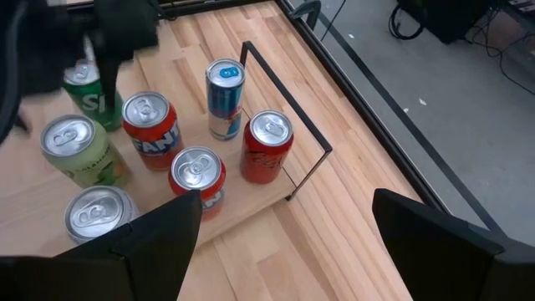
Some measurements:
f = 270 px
<question>Where should a text box go to avoid covering the silver-topped can at (x=103, y=208), right or left?</question>
<answer>Right.</answer>
<question>If you cropped rows off the top of the photo one at a time, which of the red-white can at (x=197, y=172) or the slim blue can at (x=226, y=72) would disappear first?</question>
<answer>The slim blue can.</answer>
<question>Suppose the frame were flipped horizontally; would the silver-topped can at (x=103, y=208) then be leftward of the red can at (x=268, y=135)?</question>
<answer>No.</answer>
